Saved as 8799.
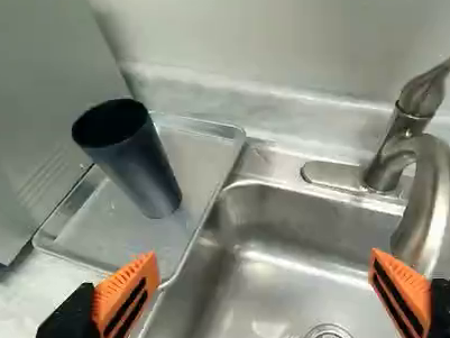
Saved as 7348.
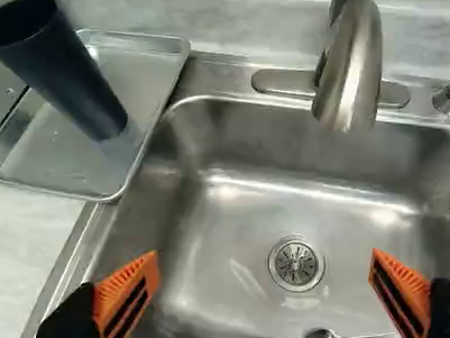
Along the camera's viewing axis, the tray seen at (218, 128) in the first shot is 52.8 centimeters out.
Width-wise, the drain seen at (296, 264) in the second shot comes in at 11.0 centimeters.
